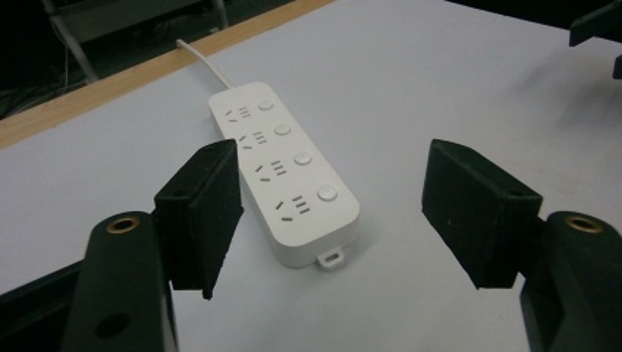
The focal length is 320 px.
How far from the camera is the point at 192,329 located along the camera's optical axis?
21.3cm

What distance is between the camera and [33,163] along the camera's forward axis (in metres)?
0.325

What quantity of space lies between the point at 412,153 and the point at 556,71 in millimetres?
256

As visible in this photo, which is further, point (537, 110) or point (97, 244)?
point (537, 110)

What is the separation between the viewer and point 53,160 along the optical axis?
0.327m

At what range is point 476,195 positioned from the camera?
8.5 centimetres

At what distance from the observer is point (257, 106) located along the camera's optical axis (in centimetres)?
32.2

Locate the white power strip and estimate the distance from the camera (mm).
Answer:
[282, 176], 259 mm

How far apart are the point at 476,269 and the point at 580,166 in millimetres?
296

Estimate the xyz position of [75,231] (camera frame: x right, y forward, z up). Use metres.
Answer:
(-0.201, 0.269, -0.047)

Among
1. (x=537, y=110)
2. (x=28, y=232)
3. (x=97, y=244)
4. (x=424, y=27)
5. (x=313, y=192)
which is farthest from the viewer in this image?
(x=424, y=27)

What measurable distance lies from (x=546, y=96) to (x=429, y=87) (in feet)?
0.435

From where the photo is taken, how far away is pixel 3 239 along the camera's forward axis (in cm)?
26.5

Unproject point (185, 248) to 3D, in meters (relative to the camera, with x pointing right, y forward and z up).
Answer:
(-0.031, 0.078, -0.018)

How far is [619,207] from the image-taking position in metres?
0.264

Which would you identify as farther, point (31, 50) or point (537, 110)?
point (31, 50)

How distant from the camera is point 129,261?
0.203 feet

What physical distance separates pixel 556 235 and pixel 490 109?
33.6cm
